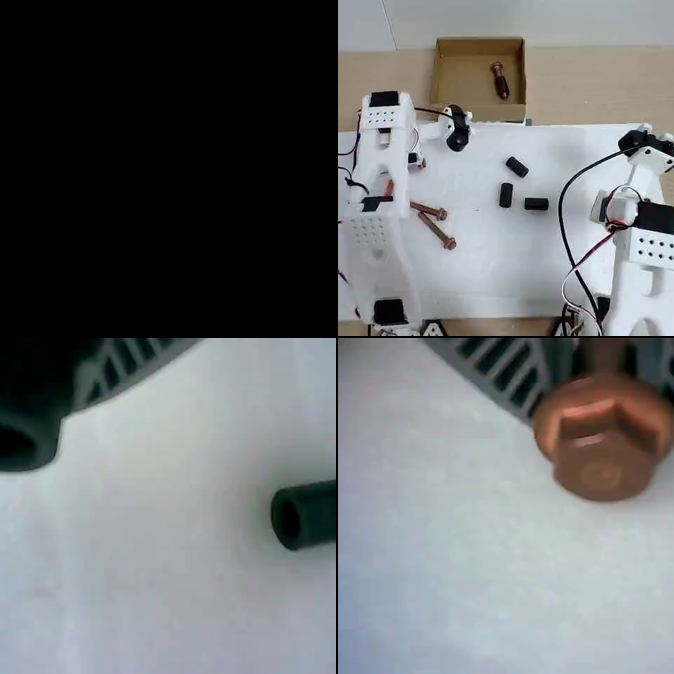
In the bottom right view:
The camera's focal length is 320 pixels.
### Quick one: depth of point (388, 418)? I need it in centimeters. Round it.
about 10 centimeters

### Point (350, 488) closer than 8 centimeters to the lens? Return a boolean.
false

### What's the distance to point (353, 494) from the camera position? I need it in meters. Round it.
about 0.11 meters

